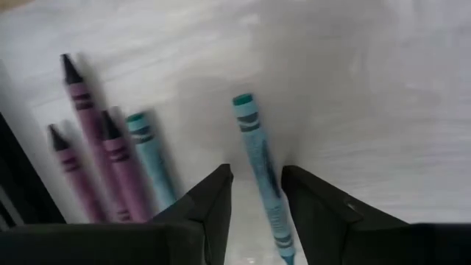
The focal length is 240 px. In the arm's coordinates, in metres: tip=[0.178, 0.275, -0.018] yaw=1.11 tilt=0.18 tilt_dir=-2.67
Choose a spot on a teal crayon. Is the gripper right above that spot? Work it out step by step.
Teal crayon: pixel (261, 167)
Going straight down, the gripper lands at: (259, 176)
Error right in the image ≈ 0.001 m
Error up in the image ≈ 0.004 m
Image right, in the arm's axes = (cos(yaw), sin(yaw)) = (cos(1.11), sin(1.11)) = (0.445, 0.896)
Image up, in the arm's axes = (-sin(yaw), cos(yaw)) = (-0.896, 0.445)
Move = error right * image right + error up * image up = 0.001 * (0.445, 0.896) + 0.004 * (-0.896, 0.445) = (-0.003, 0.003) m
Goal = tip + move = (0.178, 0.275) + (-0.003, 0.003) = (0.175, 0.278) m
Distance to move = sqrt((-0.003)^2 + 0.003^2) = 0.004 m
Lined up (within 0.02 m)? 0.004 < 0.02, so yes
